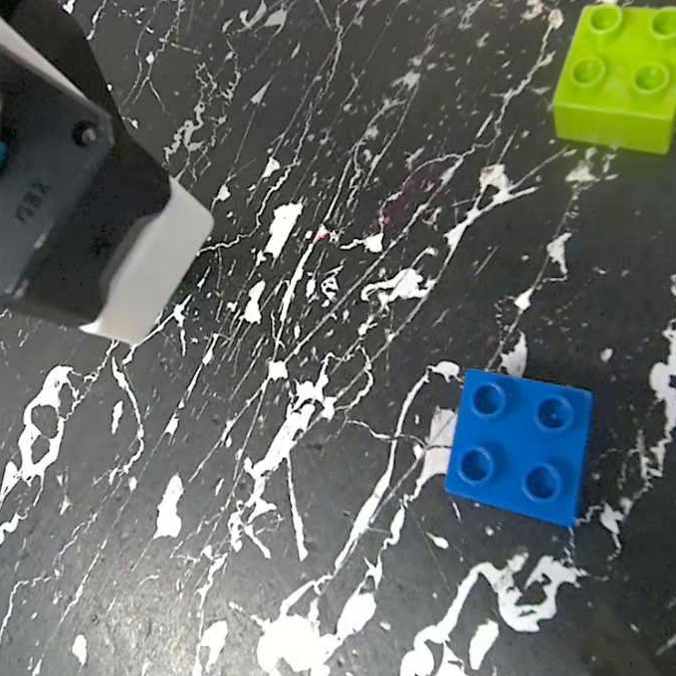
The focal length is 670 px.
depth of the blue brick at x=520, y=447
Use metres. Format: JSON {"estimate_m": 0.170}
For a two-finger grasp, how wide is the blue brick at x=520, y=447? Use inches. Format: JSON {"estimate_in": 1.3}
